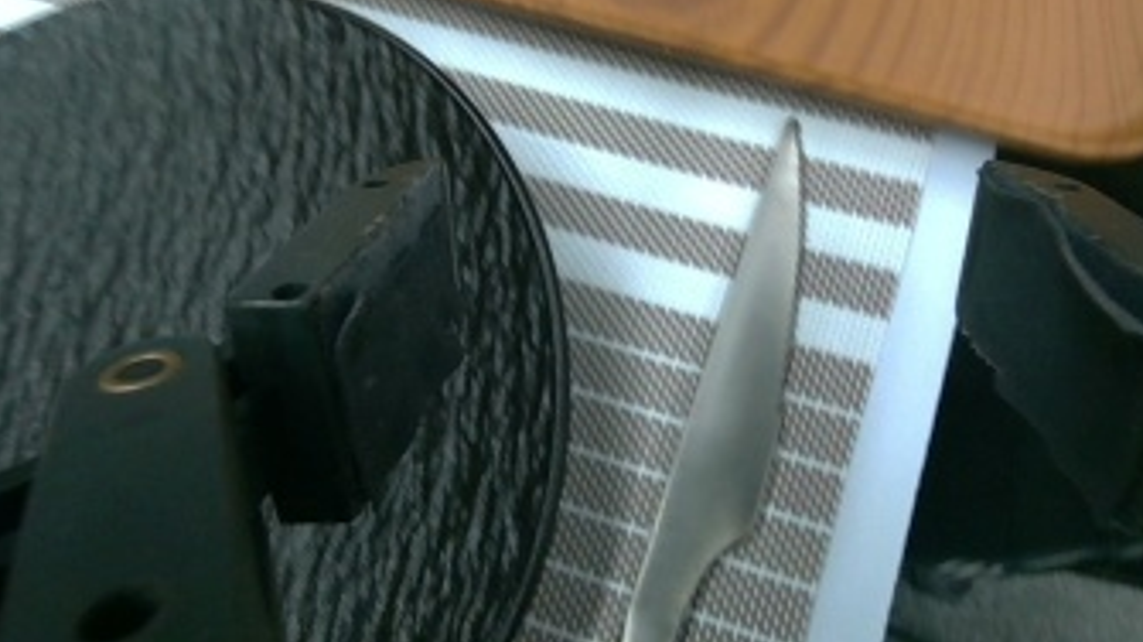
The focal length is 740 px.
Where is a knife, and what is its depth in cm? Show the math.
Position in the image: (738, 391)
Edge pixels: (702, 380), (783, 405)
Span in pixels = √((783 - 702)² + (405 - 380)²) = 85 px
True span ≈ 2.0 cm
Depth = focal length · true span / span in pixels = 740 · 2.0 / 85 = 17.4 cm
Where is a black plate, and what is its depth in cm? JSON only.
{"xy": [141, 199], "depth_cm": 18.8}
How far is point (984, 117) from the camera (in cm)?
17.4
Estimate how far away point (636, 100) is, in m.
0.19
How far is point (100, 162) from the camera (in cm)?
19.0
